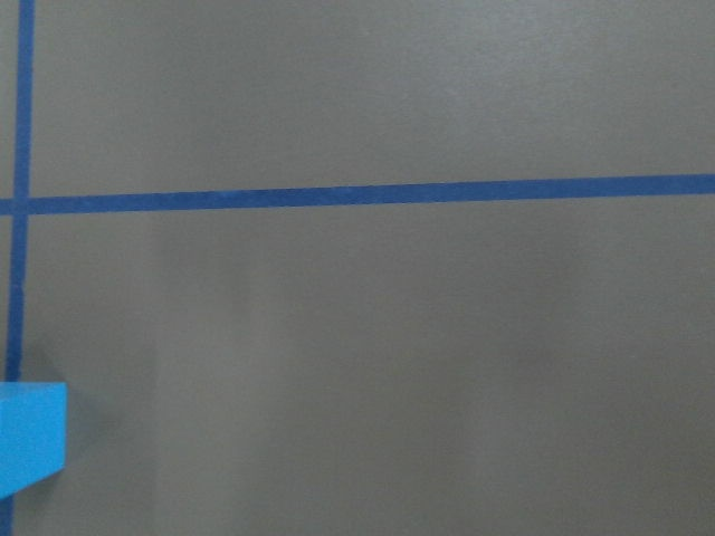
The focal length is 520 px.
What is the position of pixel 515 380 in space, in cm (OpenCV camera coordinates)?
(8.1, 5.9, 26.6)

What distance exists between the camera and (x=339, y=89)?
283 millimetres

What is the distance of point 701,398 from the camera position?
255 millimetres

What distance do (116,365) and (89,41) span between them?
0.621ft

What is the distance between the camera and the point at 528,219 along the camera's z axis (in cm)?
26.9

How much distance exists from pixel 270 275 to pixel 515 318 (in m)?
0.132

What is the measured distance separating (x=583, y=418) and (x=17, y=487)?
284 mm

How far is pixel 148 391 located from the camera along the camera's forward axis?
0.287 metres

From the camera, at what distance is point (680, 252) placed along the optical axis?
26.0cm

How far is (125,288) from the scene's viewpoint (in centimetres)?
29.2

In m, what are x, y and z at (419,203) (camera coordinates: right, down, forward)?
(0.033, -0.033, 0.276)

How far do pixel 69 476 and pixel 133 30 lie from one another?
10.14 inches

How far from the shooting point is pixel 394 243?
0.906ft

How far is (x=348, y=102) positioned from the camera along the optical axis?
28.2 cm

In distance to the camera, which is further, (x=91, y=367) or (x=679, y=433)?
(x=91, y=367)

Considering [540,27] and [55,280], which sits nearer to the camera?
[540,27]

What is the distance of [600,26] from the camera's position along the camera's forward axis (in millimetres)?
269

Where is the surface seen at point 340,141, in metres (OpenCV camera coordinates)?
(-0.010, -0.068, 0.282)

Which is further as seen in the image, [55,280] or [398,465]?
[55,280]

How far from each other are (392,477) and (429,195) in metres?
0.150

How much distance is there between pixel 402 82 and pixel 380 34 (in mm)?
30
